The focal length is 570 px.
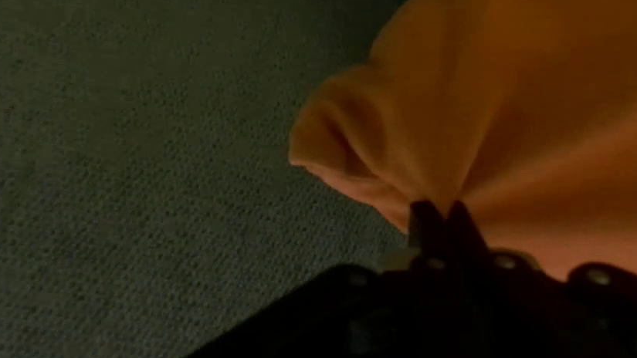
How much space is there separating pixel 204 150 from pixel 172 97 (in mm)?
31

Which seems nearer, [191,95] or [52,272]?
[52,272]

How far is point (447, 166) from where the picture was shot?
16.6cm

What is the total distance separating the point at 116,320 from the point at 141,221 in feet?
0.132

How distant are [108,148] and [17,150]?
35mm

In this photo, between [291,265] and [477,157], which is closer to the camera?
[477,157]

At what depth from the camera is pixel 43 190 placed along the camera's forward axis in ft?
0.760

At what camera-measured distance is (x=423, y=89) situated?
17.6 centimetres

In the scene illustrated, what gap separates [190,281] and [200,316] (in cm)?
1.5

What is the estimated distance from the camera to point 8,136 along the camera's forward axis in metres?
0.239

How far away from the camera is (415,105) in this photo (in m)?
0.174

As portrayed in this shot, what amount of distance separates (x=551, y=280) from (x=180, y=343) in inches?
6.08

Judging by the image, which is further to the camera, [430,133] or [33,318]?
[33,318]

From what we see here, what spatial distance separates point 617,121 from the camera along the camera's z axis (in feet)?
0.538

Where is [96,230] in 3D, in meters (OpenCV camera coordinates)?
(-0.089, 0.021, 0.231)

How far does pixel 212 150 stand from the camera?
25.9 centimetres

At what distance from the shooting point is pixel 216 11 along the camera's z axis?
0.980 feet

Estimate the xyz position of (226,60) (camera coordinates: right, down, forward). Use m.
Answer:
(-0.046, -0.059, 0.282)

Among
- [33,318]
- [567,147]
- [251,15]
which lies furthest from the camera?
[251,15]

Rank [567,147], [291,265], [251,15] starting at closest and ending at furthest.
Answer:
[567,147] → [291,265] → [251,15]

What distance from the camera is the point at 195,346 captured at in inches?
8.97

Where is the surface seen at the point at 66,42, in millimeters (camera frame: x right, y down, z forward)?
(-117, -64, 267)

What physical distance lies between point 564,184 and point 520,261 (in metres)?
0.050
